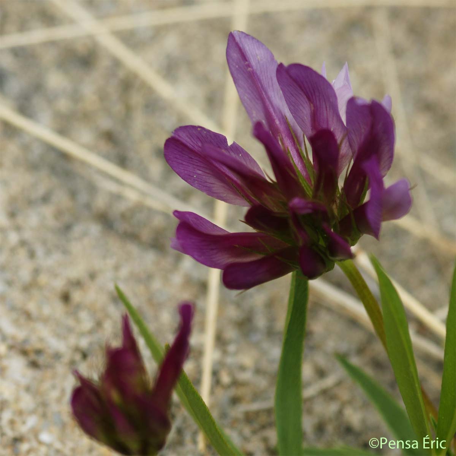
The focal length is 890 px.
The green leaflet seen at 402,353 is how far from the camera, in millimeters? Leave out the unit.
110
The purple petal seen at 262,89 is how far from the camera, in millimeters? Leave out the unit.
116
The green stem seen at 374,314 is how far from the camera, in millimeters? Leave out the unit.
117
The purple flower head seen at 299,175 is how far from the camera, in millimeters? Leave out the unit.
111
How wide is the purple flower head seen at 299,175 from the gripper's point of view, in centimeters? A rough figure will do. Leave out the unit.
3
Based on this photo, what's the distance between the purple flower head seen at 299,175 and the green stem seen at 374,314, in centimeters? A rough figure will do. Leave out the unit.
2
